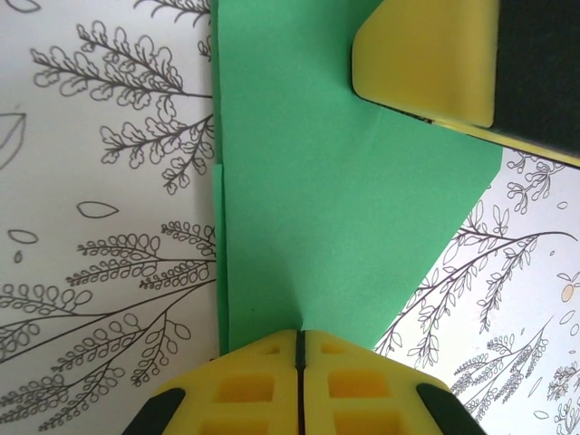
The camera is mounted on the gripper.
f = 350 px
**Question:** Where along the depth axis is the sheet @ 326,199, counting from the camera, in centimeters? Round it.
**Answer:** 9 centimetres or so.

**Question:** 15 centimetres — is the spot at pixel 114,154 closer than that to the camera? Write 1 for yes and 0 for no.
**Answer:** 1

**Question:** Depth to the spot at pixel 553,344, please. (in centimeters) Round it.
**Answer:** 16 centimetres or so.

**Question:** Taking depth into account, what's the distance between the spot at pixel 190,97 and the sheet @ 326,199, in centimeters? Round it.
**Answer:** About 4 centimetres, straight-line.

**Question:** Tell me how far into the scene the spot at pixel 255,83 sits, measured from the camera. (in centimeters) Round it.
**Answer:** Depth: 8 centimetres.

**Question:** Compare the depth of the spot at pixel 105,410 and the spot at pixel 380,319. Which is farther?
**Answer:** Looks like the spot at pixel 380,319.

